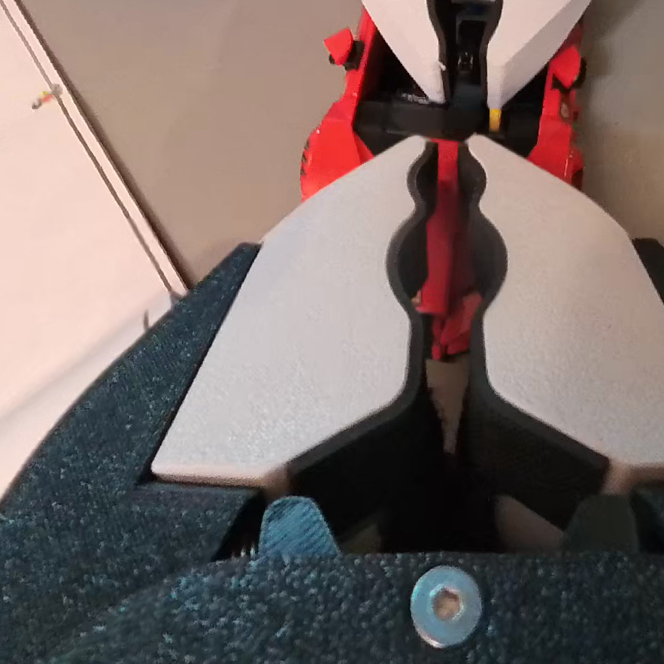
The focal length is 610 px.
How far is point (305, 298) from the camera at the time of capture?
0.291 feet

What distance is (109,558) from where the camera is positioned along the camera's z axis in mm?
69

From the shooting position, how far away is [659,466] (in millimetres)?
63

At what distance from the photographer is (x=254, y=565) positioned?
6.1 cm
